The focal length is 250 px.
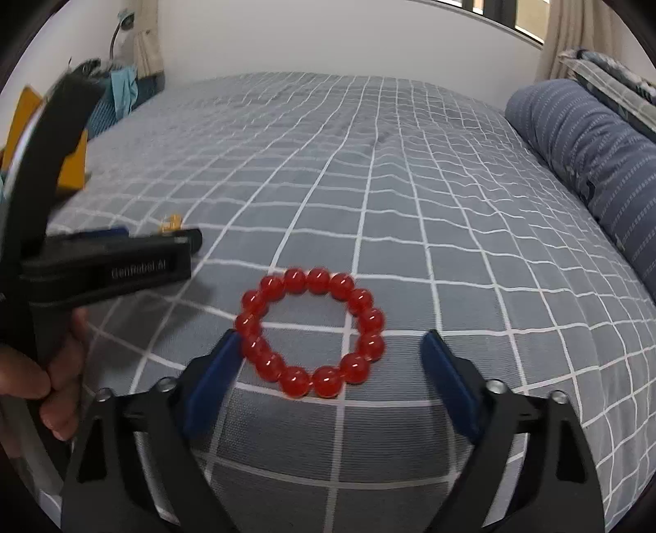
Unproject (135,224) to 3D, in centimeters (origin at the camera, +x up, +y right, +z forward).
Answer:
(3.9, -18.7, 17.8)

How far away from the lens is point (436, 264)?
16.2 centimetres

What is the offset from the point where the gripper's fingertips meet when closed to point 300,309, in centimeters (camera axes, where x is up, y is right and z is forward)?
(1.4, -2.0, 0.3)

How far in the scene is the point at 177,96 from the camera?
26.58 inches

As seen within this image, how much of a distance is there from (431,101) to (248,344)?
0.81 metres

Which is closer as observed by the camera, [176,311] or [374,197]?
[176,311]

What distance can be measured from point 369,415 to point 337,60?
1046mm

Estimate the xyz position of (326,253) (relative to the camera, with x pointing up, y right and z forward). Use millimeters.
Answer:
(8, -6, 162)

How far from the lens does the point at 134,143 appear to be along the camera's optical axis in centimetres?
39.8

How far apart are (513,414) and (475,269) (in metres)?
0.13

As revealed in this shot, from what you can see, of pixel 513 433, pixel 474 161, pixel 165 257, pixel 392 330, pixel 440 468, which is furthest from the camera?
pixel 474 161

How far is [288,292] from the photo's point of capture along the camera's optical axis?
5.41 inches

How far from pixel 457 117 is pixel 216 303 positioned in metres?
0.75

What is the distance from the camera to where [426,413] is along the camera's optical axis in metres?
0.09

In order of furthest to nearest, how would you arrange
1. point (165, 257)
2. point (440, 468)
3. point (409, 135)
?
point (409, 135)
point (165, 257)
point (440, 468)

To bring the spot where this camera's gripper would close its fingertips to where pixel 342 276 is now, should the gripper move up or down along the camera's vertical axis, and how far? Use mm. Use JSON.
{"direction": "up", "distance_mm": 31}

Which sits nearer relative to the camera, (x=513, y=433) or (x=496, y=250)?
(x=513, y=433)

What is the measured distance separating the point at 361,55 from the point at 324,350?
3.313ft

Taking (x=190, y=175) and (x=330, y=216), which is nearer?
(x=330, y=216)

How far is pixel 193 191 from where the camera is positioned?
0.725ft

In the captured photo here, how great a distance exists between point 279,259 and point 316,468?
120 millimetres

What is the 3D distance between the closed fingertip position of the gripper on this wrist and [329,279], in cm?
3.1

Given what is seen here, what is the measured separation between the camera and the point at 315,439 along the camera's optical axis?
0.08m

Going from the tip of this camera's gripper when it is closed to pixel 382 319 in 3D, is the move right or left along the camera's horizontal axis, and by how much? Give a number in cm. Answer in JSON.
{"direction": "right", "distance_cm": 2.2}

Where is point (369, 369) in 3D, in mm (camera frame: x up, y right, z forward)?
(-46, 15, 105)

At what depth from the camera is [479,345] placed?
0.385ft

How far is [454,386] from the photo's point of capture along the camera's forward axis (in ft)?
0.24
